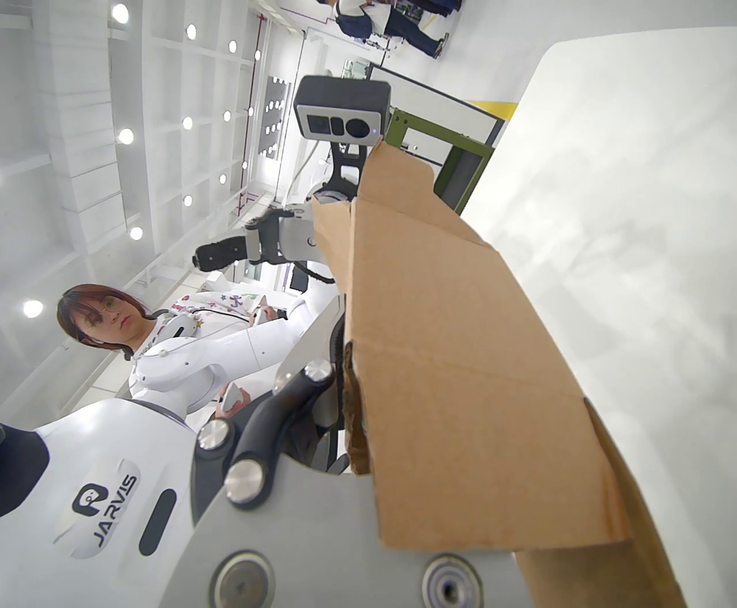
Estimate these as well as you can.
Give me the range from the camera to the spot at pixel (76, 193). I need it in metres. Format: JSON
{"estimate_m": 3.64}
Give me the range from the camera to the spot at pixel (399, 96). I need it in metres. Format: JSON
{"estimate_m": 1.27}
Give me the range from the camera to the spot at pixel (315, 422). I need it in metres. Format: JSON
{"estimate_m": 0.08}
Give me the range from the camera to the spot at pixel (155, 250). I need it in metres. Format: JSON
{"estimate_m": 5.13}
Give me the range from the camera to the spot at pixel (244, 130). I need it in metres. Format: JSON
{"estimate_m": 6.27}
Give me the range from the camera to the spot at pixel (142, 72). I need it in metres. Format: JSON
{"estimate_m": 3.68}
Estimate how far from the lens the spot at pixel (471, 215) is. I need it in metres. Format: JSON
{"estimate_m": 0.53}
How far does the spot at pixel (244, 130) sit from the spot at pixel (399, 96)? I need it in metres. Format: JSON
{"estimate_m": 6.48}
